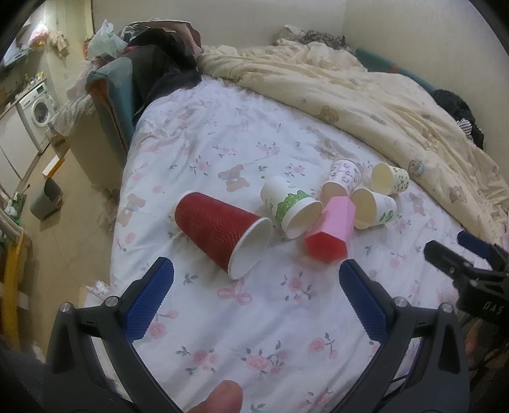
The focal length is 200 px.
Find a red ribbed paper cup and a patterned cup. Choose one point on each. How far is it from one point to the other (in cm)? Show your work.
Red ribbed paper cup: pixel (234, 237), depth ≈ 20.7 cm
Patterned cup: pixel (296, 211), depth ≈ 25.6 cm
Offset in the image plane ≈ 8.0 cm
Depth offset = 25.6 - 20.7 = 4.9 cm
Straight-line distance = √(offset in the image plane² + depth offset²) = √(8.0² + 4.9²) = 9.4 cm
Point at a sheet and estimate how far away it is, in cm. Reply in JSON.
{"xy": [282, 330], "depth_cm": 21.2}
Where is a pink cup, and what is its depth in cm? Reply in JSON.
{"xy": [327, 240], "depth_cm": 24.9}
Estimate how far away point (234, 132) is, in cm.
45.6
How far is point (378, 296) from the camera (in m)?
0.068
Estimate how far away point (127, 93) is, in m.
0.376
